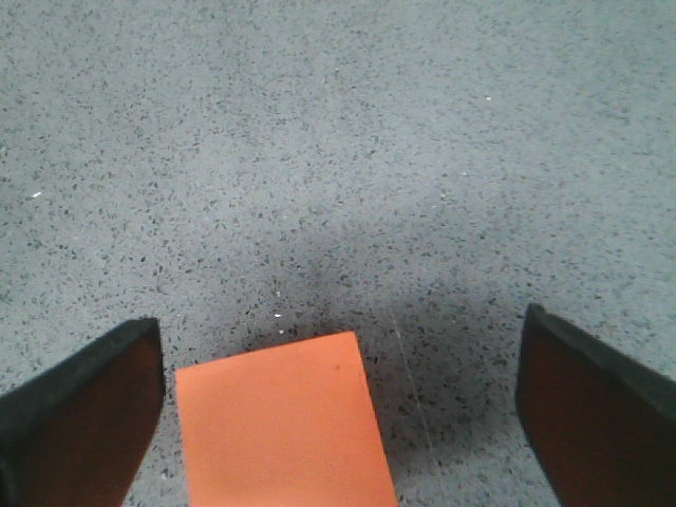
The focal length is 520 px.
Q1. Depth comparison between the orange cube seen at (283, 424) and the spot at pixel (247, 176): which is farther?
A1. The spot at pixel (247, 176)

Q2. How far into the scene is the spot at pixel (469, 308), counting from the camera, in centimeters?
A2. Approximately 24.7 centimeters

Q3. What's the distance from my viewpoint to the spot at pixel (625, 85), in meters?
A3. Approximately 0.307 meters

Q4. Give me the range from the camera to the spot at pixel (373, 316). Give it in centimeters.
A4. Approximately 24.2 centimeters

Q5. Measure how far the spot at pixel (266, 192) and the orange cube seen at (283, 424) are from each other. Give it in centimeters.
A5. Approximately 13.0 centimeters

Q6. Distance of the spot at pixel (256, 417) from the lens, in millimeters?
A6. Approximately 165 millimeters

